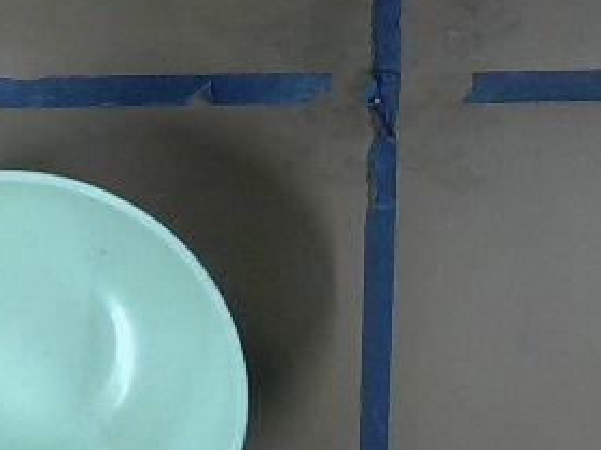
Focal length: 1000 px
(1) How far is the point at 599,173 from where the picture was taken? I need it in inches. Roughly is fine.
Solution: 14 in
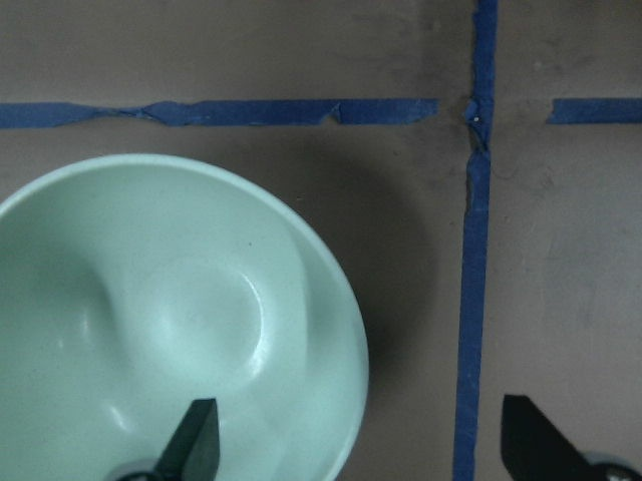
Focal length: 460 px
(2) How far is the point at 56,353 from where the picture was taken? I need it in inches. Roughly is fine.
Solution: 7 in
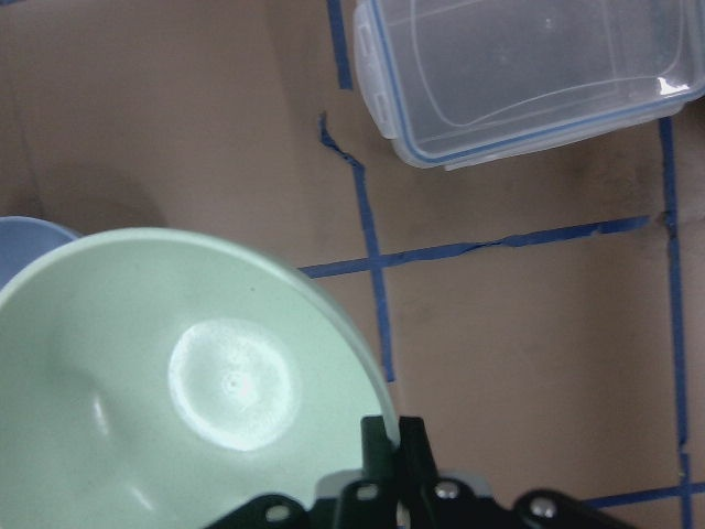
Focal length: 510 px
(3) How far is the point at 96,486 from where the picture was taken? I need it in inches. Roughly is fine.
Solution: 7 in
